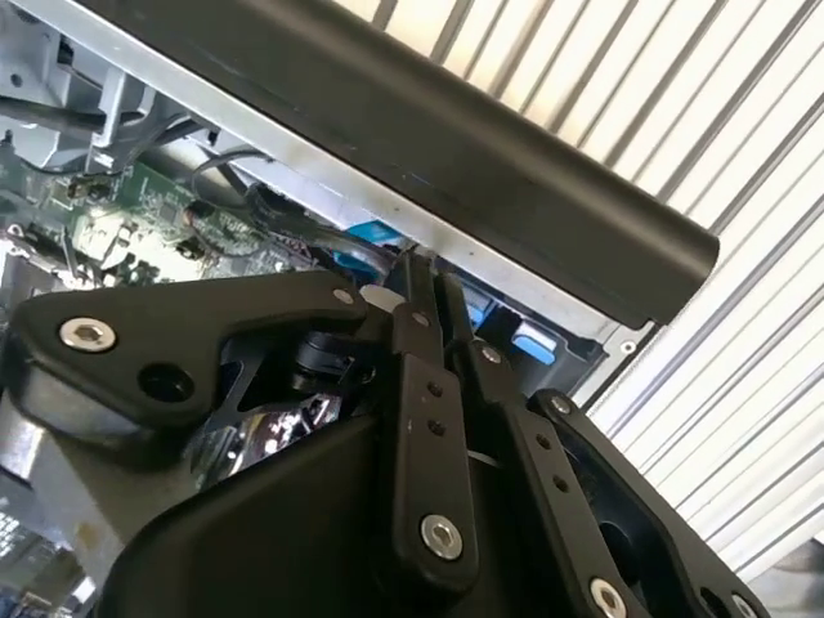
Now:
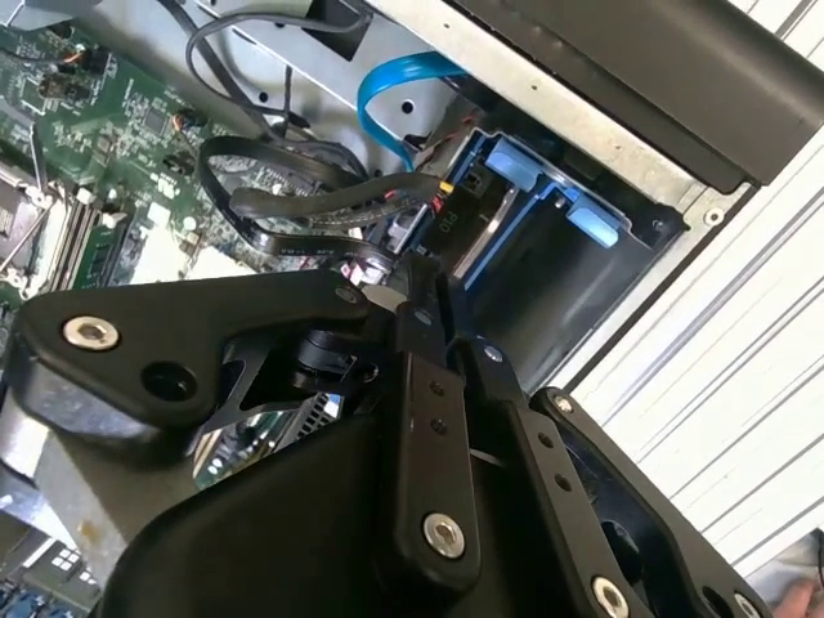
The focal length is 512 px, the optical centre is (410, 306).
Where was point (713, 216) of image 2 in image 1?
[627, 347]
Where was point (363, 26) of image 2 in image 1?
hidden
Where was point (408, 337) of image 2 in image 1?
on the gripper
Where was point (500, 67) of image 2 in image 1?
[442, 239]
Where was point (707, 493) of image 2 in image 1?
[693, 519]
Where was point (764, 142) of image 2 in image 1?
[660, 292]
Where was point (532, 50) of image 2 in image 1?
[467, 227]
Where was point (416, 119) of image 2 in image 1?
hidden
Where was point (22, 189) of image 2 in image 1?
[55, 274]
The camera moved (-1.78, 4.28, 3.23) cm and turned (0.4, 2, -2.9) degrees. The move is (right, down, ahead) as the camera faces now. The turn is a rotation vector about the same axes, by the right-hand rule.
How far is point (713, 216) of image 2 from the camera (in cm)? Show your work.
Same point in image 1: (627, 347)
Lens distortion: small
With the camera's turn undone = (627, 347) rotated by (-0.4, -2, 2.9) degrees = (604, 360)
Disparity in y = 360 - 216 = 144 px
Pixels from centre = 360 - 306 = 54 px
Depth = (focal length · move down - pixels from centre · move ahead) / disparity = (512 · 4.28 - 54 · 3.23) / 144 = (2191.36 - 174.42) / 144 = 2016.94 / 144 = 14.0 cm
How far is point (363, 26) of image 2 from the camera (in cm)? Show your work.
Same point in image 1: hidden, so can't triangulate
Depth ≈ 19.8 cm
